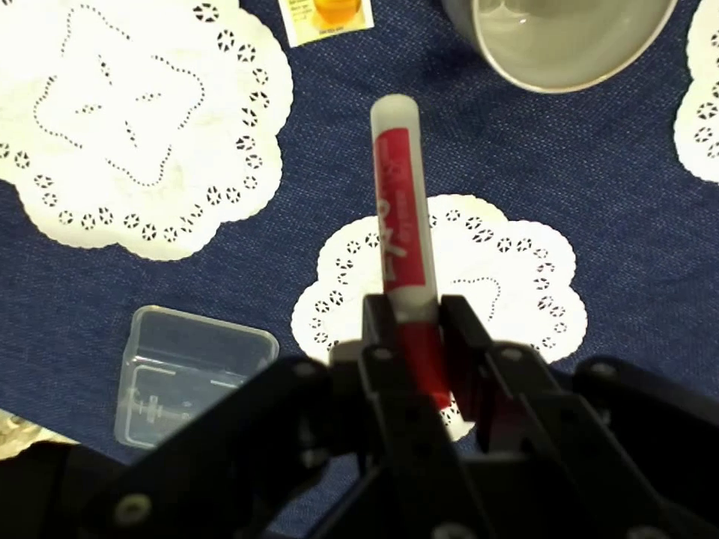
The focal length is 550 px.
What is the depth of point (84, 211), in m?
0.430
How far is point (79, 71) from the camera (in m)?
0.372
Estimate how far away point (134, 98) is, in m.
0.382
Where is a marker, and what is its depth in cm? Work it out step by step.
Location: (407, 268)
Opposite edges: (381, 255), (431, 250)
Span in pixels = sqrt((431 - 381)^2 + (255 - 250)^2) = 50 px
True span: about 1.6 cm
Distance from the camera = focal length * true span / span in pixels = 550 * 1.6 / 50 = 17.6 cm
